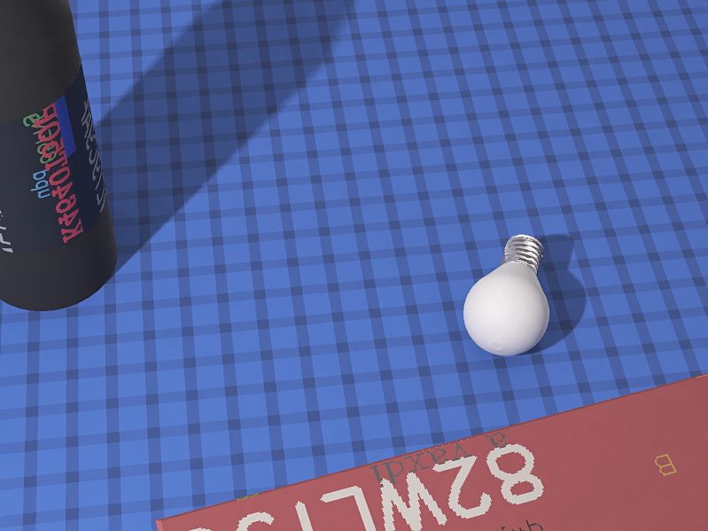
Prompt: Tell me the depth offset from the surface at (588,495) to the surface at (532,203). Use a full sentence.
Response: The camera's distance to the surface at (532,203) is greater than its distance to the surface at (588,495) by 39 cm.

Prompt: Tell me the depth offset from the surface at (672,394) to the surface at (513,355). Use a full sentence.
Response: The camera's distance to the surface at (513,355) is greater than its distance to the surface at (672,394) by 32 cm.

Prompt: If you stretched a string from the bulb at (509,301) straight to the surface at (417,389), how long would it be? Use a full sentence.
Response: A straight line from the bulb at (509,301) to the surface at (417,389) would be 5 cm long.

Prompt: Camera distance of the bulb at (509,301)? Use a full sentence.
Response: Along the camera's viewing axis, the bulb at (509,301) is 52 cm out.

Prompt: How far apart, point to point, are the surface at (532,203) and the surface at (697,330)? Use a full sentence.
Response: Taking depth into account, the surface at (532,203) and the surface at (697,330) are 10 cm apart.

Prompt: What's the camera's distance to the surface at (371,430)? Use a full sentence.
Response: Judging by eye, the surface at (371,430) is 52 cm from the camera.

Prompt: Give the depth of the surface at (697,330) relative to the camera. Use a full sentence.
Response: The distance from the camera to the surface at (697,330) is 56 cm.

